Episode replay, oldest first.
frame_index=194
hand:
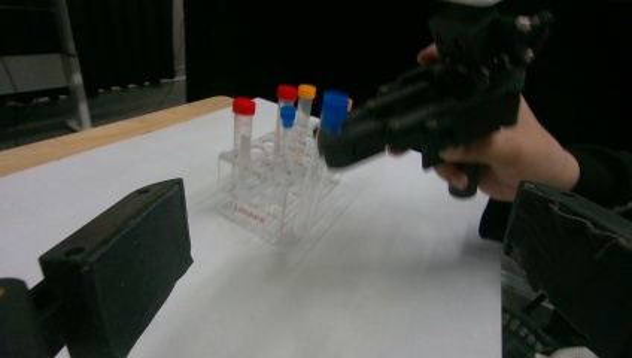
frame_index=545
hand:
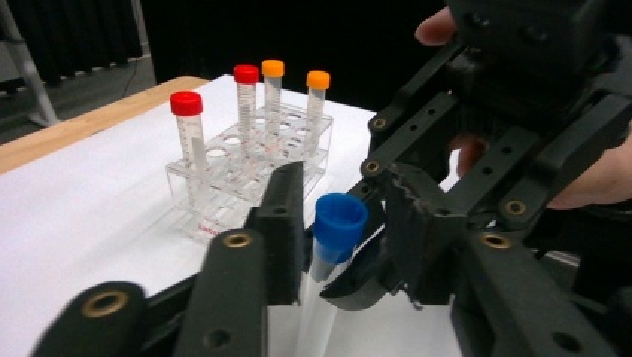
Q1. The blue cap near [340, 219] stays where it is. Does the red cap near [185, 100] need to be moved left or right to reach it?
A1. Right.

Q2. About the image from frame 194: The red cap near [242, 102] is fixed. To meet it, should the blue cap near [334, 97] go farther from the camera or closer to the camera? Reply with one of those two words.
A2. Farther.

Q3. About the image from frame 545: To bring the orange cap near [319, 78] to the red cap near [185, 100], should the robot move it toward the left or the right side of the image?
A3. Left.

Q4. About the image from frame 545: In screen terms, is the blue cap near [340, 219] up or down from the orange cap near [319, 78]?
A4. Down.

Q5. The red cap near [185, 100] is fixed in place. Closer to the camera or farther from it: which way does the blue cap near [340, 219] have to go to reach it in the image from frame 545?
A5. Farther.

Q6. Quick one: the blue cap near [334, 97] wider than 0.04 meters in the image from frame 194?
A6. No.

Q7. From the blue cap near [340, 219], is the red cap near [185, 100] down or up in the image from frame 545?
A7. Up.

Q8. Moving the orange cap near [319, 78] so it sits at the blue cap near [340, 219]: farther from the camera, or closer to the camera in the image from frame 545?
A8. Closer.

